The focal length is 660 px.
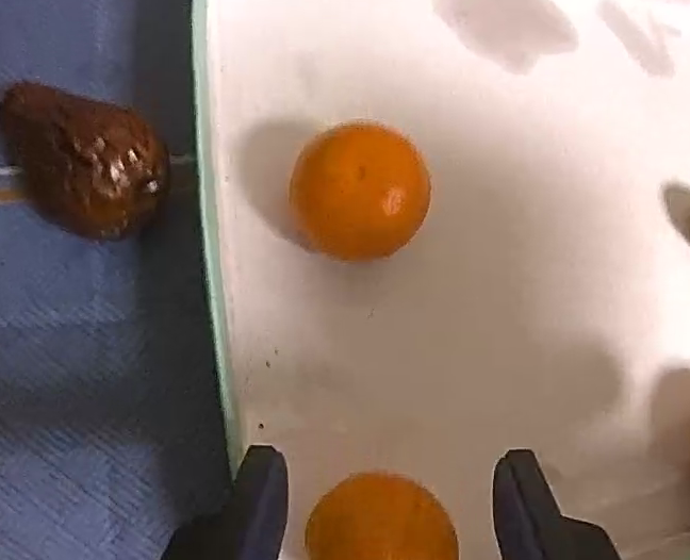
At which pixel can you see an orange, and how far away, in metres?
(381, 549), 0.124 metres

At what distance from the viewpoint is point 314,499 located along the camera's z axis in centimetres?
15.6

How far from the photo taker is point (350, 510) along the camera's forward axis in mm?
129

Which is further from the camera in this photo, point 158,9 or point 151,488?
point 158,9

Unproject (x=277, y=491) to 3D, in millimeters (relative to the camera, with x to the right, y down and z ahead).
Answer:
(-11, 35, 104)

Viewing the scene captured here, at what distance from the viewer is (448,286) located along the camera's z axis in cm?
18.4

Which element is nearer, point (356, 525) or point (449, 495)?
point (356, 525)

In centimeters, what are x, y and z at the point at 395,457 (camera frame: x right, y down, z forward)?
(1.3, 4.6, 16.5)

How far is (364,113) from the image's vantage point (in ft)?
0.64

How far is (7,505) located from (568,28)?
245mm

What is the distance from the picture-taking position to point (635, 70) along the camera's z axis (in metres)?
0.23

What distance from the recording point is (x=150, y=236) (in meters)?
0.17

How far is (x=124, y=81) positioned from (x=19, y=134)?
0.127 ft

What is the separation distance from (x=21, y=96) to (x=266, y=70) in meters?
0.07

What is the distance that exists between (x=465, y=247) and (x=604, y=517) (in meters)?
0.09

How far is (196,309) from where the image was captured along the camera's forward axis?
0.17 m

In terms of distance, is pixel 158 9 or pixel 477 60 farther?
pixel 477 60

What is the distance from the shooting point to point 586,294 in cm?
19.6
